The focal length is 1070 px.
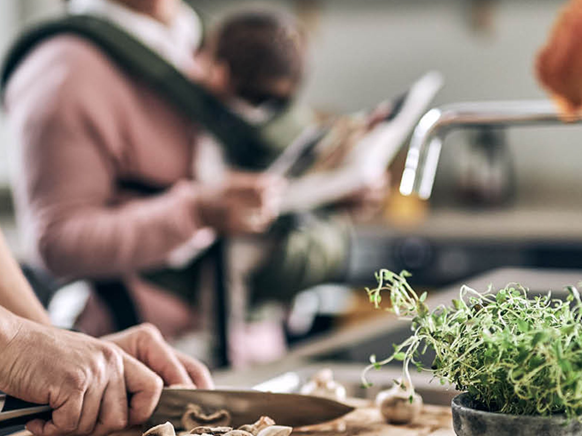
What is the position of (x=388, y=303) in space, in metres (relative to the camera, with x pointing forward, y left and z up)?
(3.13, -0.28, -0.25)

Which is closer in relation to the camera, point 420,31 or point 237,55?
point 237,55

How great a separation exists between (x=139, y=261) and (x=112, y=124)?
0.30 meters

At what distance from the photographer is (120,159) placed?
7.73 ft

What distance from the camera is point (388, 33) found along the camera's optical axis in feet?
14.6

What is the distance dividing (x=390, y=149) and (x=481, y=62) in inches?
74.8

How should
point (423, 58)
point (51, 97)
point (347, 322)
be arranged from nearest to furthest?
point (51, 97), point (347, 322), point (423, 58)

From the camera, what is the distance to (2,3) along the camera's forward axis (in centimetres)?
474

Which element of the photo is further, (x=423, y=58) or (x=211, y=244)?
(x=423, y=58)

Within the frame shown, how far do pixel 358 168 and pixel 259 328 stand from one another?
482 mm

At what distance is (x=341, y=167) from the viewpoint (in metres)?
2.47

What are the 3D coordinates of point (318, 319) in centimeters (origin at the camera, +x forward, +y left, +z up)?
(328, -8, -31)

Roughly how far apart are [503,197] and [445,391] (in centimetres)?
296

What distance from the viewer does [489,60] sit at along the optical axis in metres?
4.30

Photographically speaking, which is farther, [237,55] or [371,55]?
[371,55]

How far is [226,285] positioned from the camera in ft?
8.22

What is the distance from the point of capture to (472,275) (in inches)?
146

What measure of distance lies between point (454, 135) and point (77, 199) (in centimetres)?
239

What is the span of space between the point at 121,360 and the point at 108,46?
1386 mm

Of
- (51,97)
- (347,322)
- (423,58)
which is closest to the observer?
(51,97)

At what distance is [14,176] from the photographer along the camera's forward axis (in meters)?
3.33

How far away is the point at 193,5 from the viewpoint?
4787 millimetres

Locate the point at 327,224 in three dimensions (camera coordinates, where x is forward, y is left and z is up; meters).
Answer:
(2.79, -0.10, -0.02)
